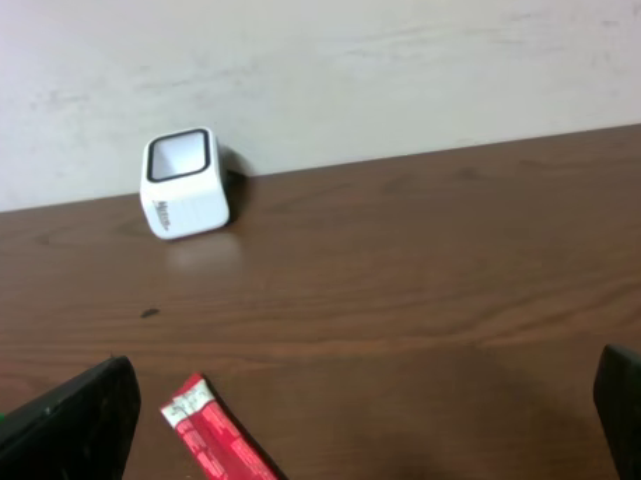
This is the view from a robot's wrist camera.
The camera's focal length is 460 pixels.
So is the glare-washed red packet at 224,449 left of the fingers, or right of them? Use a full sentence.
Relative to my fingers, the glare-washed red packet at 224,449 is on my left.
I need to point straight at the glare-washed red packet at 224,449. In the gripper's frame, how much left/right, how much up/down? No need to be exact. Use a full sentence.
The in-plane displacement from the gripper axis to the glare-washed red packet at 224,449 amounts to 8 cm left and 15 cm down.
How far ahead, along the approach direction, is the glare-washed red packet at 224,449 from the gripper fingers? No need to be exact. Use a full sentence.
The approach depth from the fingertips to the glare-washed red packet at 224,449 is about 11 cm.
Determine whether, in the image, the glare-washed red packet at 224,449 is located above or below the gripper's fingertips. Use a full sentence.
The glare-washed red packet at 224,449 appears below the gripper's fingertips in the image.
